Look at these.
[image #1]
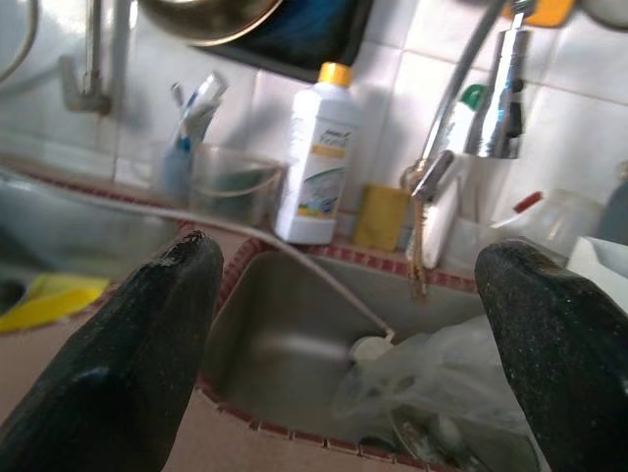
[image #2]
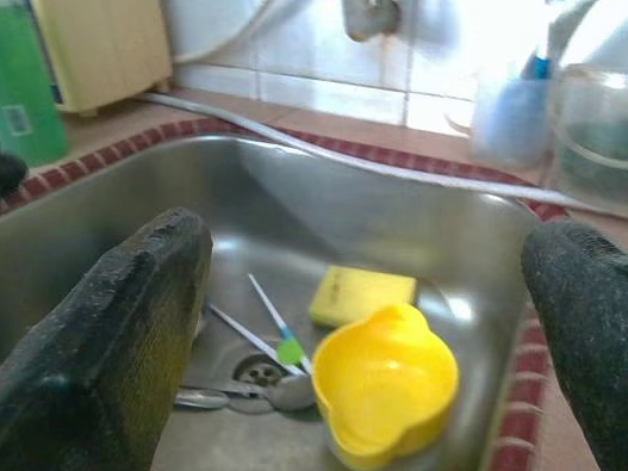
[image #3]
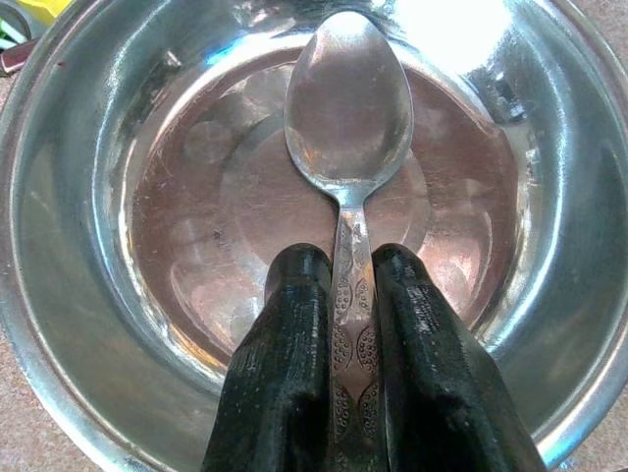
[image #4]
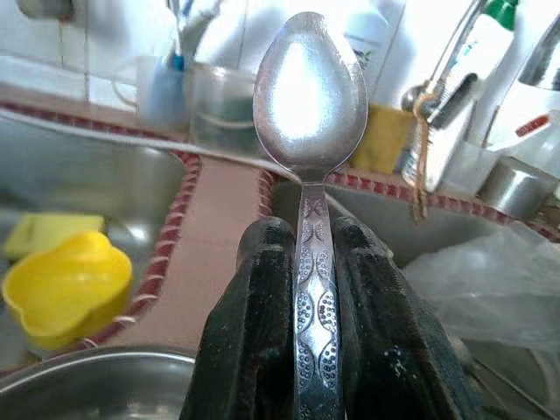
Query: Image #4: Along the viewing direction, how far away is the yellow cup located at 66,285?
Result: ~33.2 cm
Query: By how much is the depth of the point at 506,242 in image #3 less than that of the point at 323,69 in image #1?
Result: 35.1 cm
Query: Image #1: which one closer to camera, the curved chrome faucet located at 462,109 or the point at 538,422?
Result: the point at 538,422
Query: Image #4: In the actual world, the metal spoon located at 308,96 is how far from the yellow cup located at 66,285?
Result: ~32.4 cm
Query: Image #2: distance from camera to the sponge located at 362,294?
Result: ~46.1 cm
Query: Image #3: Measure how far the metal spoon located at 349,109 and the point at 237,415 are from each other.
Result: ~8.7 cm
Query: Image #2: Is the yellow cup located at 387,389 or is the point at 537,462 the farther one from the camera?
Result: the yellow cup located at 387,389
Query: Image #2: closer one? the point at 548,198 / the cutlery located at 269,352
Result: the point at 548,198
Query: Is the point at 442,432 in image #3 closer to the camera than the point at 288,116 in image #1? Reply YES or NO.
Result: YES
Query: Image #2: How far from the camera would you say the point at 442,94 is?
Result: ~45.6 cm
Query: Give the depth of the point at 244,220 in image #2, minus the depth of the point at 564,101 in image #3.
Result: 41.4 cm
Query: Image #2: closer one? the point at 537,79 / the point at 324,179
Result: the point at 537,79
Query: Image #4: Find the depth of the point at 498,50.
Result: ~40.5 cm
